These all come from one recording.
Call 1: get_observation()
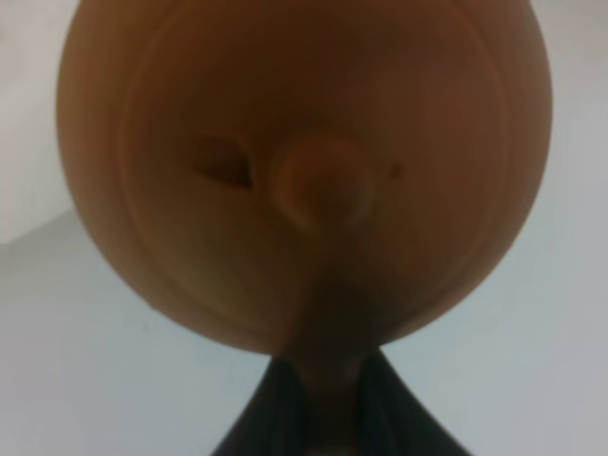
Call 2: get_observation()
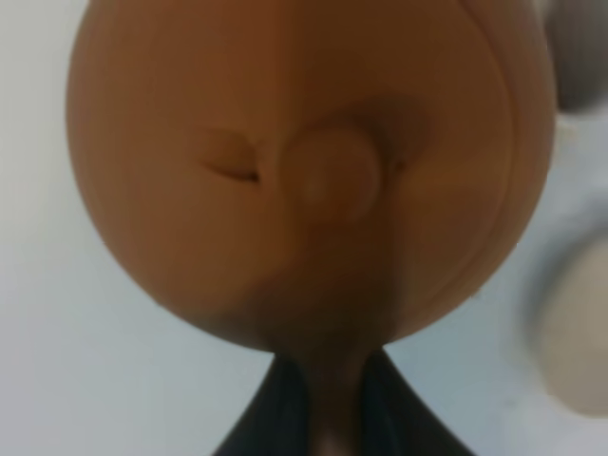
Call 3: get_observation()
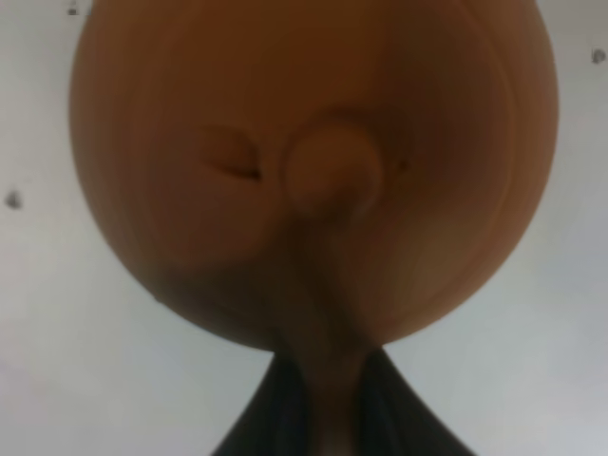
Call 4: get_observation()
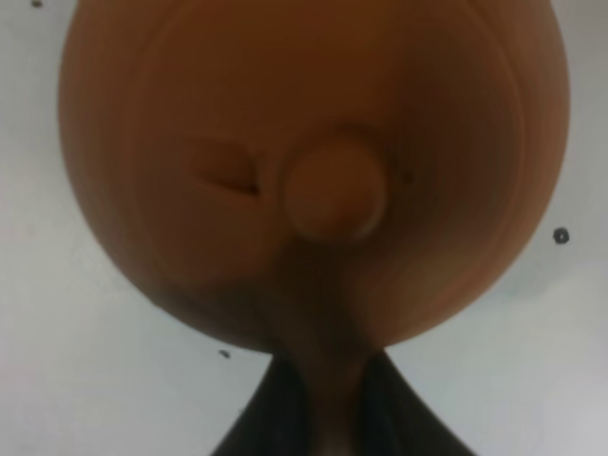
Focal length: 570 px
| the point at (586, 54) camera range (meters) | 0.15 |
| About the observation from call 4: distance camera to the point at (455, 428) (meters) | 0.17 |
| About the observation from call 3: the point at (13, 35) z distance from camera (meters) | 0.17 |
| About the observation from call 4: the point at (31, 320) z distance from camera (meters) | 0.16 |
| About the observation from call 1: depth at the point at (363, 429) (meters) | 0.10 |
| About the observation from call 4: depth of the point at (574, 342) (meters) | 0.17 |
